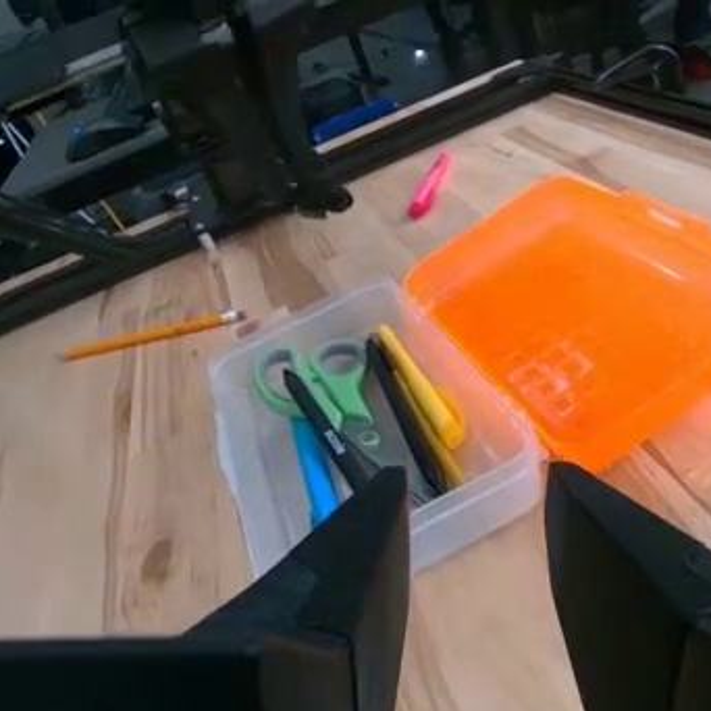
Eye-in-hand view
The gap between the jaw tips and the lid seen at (612, 310) is about 29.7 centimetres.
